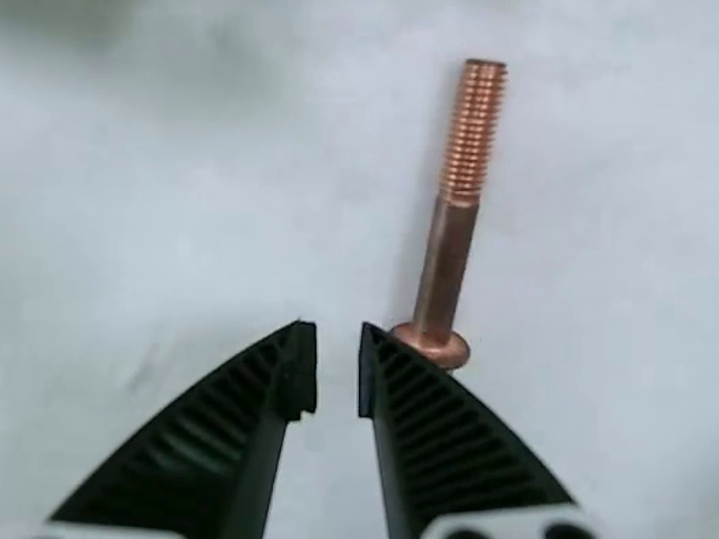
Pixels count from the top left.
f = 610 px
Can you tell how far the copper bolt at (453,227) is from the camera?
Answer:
145 mm.
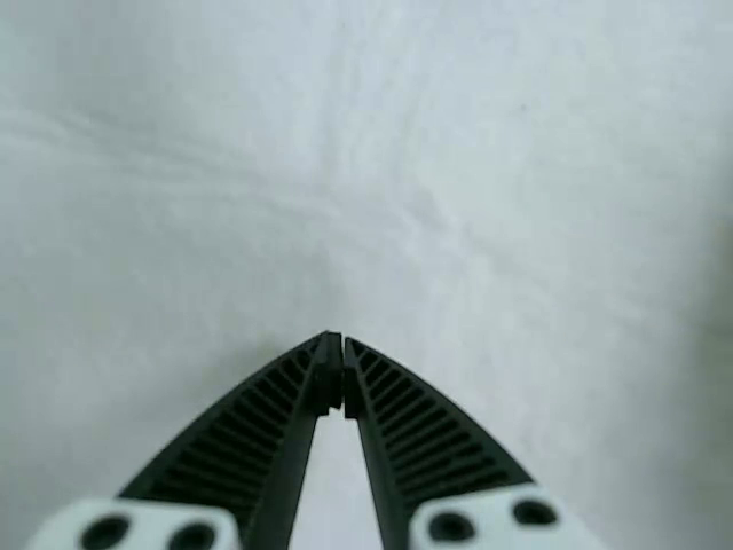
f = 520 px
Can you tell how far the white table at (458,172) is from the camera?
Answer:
141 mm.
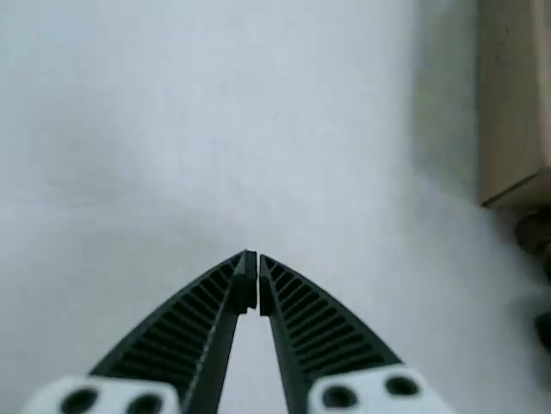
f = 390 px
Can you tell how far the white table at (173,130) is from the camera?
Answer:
208 mm.
